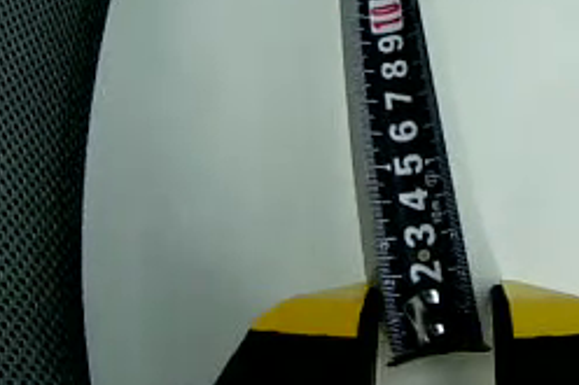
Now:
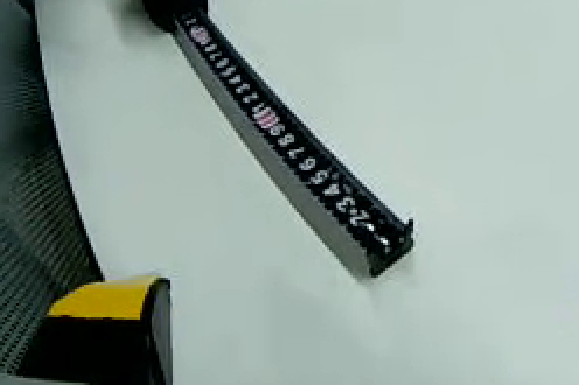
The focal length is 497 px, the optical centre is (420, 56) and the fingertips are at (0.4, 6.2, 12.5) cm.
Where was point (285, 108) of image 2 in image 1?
[416, 7]
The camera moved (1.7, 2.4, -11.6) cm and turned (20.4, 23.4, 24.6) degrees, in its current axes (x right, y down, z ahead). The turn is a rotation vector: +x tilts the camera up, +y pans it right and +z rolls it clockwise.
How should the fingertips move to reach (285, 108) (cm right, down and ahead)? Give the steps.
Match in image 1: (416, 7)
Lens distortion: small
Corrected for the turn = (416, 7) rotated by (-20.4, -23.4, -24.6) degrees = (219, 243)
Disparity in y = 243 − 108 = 135 px
Pixels from centre = 243 − 56 = 187 px
Depth = (focal length × move down − pixels from centre × move ahead) ÷ disparity = (497 × 2.4 − 187 × (-11.6)) ÷ 135 = (1192.8 − (-2169.2)) ÷ 135 = 3362 ÷ 135 = 24.9 cm
Right of the camera ≈ -6.9 cm
Down from the camera ≈ 2.7 cm
From the fingertips = (right, down, depth) − fingertips = (-6.9, 2.7, 24.9) − (0.4, 6.2, 12.5) = (-7.3, -3.5, 12.4) cm
If I closed now, would that point be between the fingertips? no
